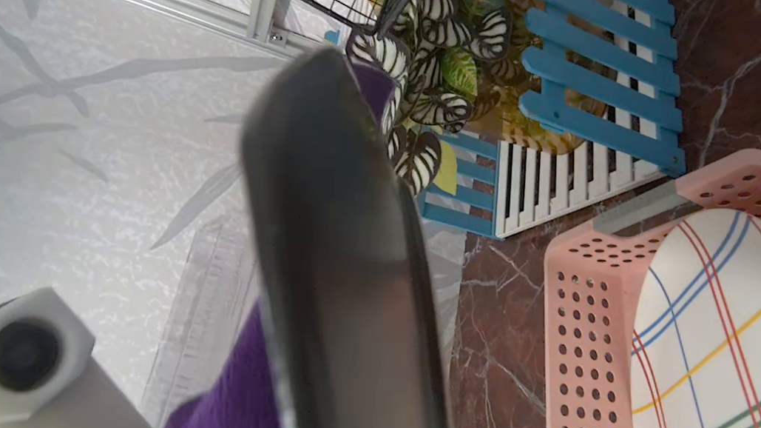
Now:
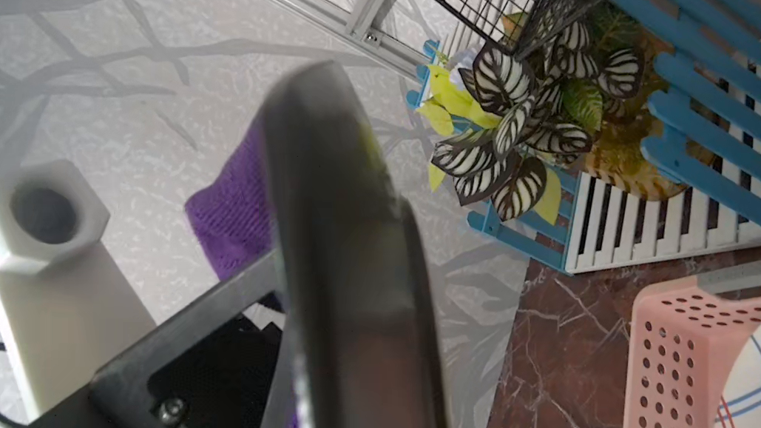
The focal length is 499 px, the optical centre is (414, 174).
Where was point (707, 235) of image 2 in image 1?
[609, 178]
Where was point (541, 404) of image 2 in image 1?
[490, 369]
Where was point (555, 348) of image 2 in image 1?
[496, 313]
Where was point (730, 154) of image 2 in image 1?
[614, 99]
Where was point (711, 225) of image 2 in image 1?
[611, 168]
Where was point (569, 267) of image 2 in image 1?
[499, 232]
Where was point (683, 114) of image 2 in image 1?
[560, 66]
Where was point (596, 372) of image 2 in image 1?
[532, 328]
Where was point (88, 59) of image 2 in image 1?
out of view
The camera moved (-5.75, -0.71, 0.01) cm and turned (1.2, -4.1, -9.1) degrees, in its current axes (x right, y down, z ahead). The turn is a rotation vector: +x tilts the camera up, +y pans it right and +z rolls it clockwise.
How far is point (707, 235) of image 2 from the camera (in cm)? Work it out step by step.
Same point in image 1: (609, 178)
Lens distortion: small
With the camera's turn undone = (609, 178) rotated by (-1.2, 4.1, 9.1) degrees = (647, 223)
Shift in x = 647 − 707 = -60 px
Pixels from centre = 647 − 414 = 233 px
Depth = (focal length × move right − pixels from centre × move ahead) ÷ shift = (499 × (-5.75) − 233 × 0.01) ÷ (-60) = (-2869.25 − 2.33) ÷ (-60) = -2871.58 ÷ (-60) = 47.9 cm
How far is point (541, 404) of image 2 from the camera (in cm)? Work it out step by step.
Same point in image 1: (490, 369)
Lens distortion: small, but non-square pixels can throw off triangulation
Estimated depth ≈ 62.5 cm
